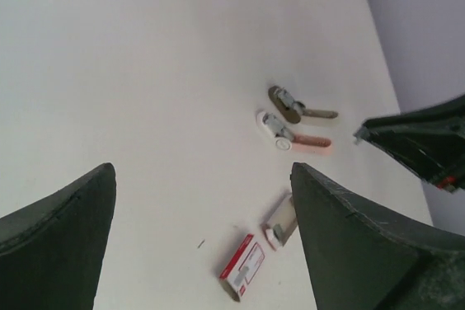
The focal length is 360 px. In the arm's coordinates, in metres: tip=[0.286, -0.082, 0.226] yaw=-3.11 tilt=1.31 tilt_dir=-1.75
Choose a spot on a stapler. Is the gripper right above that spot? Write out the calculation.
Stapler: at (276, 129)
Spot straight below the gripper: (59, 218)
Offset right in the picture: about 0.277 m
Offset up in the picture: about 0.137 m
Picture right, in the arm's axes = (cos(yaw), sin(yaw)) = (cos(-3.11), sin(-3.11)) = (-1.000, -0.032)
Picture up, in the arm's axes = (-sin(yaw), cos(yaw)) = (0.032, -1.000)
Move = offset right * picture right + offset up * picture up = 0.277 * (-1.000, -0.032) + 0.137 * (0.032, -1.000) = (-0.273, -0.146) m
Goal = tip + move = (0.286, -0.082) + (-0.273, -0.146) = (0.013, -0.228) m
Length of the move = sqrt((-0.273)^2 + (-0.146)^2) = 0.310 m
Lined up (within 0.02 m)? 0.310 >= 0.02, so no
